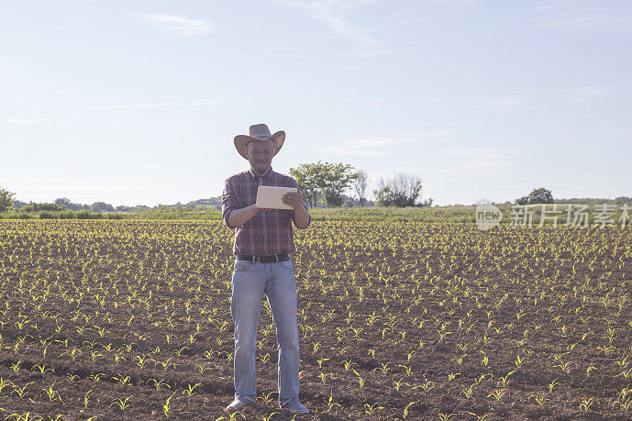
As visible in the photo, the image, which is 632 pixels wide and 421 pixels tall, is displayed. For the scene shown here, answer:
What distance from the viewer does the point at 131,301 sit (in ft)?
28.1

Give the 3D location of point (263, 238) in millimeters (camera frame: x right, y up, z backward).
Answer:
(-405, -221, -4065)

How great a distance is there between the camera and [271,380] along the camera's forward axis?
518cm

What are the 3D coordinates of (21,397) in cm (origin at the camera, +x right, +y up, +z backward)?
(-263, -167, -466)

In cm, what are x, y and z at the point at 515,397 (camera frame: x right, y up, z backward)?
(185, -174, -488)

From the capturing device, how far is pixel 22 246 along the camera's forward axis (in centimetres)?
1646

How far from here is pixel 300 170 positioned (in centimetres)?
7061

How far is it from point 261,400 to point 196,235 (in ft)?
53.3

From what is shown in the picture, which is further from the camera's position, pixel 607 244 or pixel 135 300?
pixel 607 244

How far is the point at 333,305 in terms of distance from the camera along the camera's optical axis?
8.41 meters

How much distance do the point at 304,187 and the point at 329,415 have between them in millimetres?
65446

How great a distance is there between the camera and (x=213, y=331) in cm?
687

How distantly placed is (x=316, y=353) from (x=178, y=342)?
5.62 ft

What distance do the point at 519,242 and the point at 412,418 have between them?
14.0 metres

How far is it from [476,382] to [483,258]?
28.8 feet

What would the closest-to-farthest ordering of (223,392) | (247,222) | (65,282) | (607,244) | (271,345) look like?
1. (247,222)
2. (223,392)
3. (271,345)
4. (65,282)
5. (607,244)

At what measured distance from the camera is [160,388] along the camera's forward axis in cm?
501

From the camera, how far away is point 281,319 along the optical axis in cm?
418

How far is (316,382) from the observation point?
516cm

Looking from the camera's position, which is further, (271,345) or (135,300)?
(135,300)

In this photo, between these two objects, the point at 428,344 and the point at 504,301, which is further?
the point at 504,301

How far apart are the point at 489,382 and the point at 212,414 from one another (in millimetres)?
2747

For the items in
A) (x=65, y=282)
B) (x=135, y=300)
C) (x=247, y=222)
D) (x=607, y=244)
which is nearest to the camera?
(x=247, y=222)
